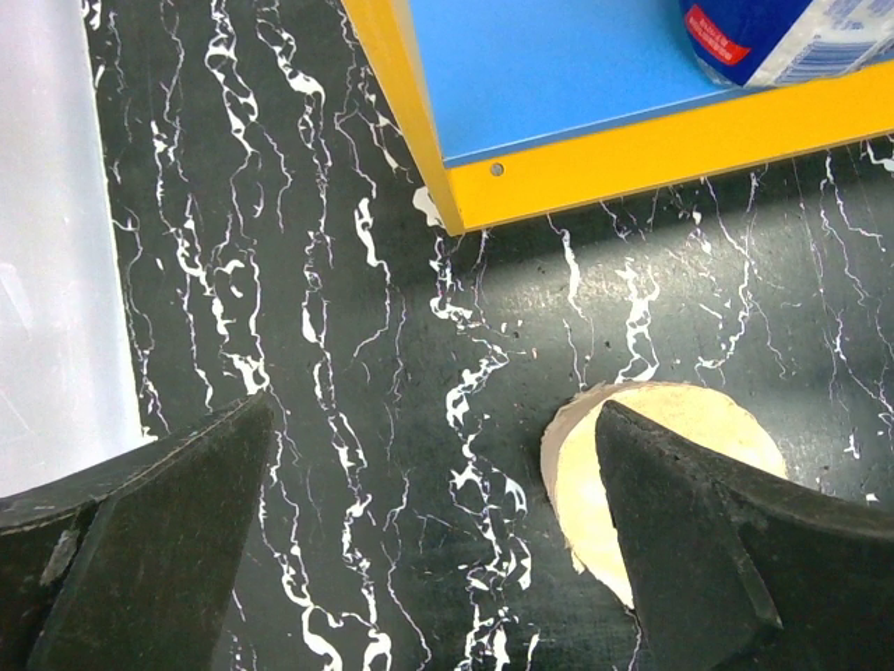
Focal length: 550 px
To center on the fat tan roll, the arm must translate right.
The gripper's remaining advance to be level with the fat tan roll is 67 mm.
